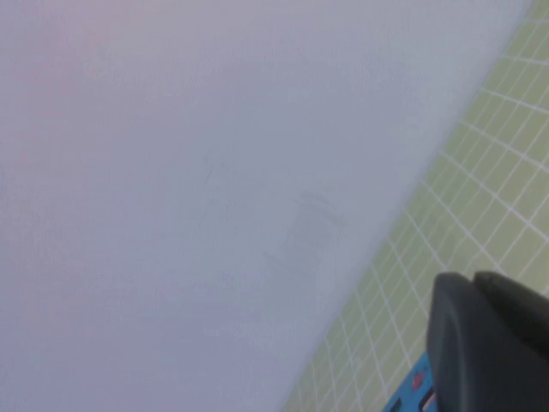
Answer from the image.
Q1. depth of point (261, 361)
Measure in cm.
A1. Around 87.4 cm

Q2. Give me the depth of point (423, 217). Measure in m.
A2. Around 0.699 m

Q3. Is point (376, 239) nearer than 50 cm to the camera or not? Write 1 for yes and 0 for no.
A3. 0

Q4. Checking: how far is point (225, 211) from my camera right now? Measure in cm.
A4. Around 78.2 cm

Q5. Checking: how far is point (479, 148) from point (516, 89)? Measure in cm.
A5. Around 7.8 cm

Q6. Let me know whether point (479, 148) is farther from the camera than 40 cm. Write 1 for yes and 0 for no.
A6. 1

